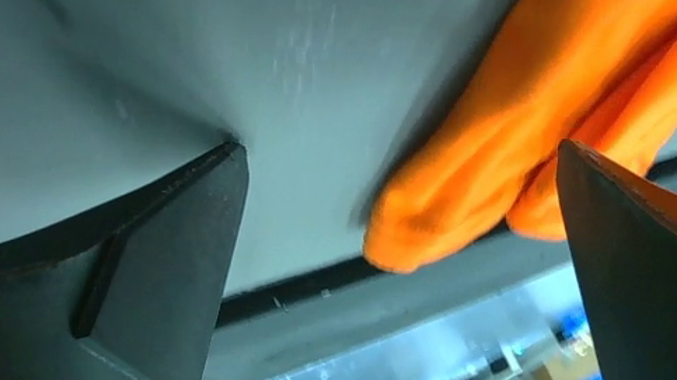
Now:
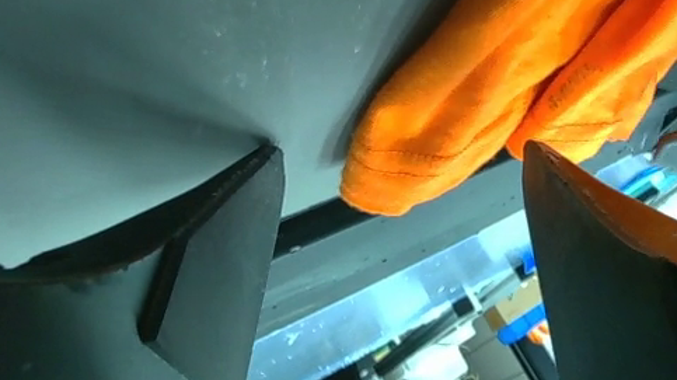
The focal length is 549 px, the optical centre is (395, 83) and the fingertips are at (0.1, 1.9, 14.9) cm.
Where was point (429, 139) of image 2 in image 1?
[430, 215]
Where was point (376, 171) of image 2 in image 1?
[388, 238]
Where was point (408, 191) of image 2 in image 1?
[414, 254]
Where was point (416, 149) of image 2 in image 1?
[419, 223]
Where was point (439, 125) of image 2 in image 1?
[438, 204]
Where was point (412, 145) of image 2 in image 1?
[416, 220]
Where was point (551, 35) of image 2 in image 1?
[535, 132]
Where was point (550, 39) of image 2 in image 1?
[534, 135]
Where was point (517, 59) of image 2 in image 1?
[507, 150]
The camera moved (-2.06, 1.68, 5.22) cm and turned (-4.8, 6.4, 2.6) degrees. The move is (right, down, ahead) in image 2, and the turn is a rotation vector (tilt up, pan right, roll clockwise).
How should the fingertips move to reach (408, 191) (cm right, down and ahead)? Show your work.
In image 1: (414, 254)
Lens distortion: small
Without the rotation = (414, 254) rotated by (4.8, -6.4, -2.6) degrees = (359, 205)
Parallax in x = 359 - 408 = -49 px
Pixels from centre = 359 - 395 = -36 px
Depth = (focal length × move right - pixels from centre × move ahead) / parallax = (549 × (-2.06) - (-36) × 5.22) / (-49) = (-1130.94 - (-187.92)) / (-49) = -943.02 / (-49) = 19.2 cm
Right of the camera = (x - centre x) × depth / focal length = (408 - 395) × 19.2 / 549 = 0.5 cm
Down from the camera = (y - centre y) × depth / focal length = (191 - 83) × 19.2 / 549 = 3.8 cm
From the fingertips = (right, down, depth) - fingertips = (0.5, 3.8, 19.2) - (0.1, 1.9, 14.9) = (0.4, 1.9, 4.3) cm
Would closing now pinch that exact spot? no
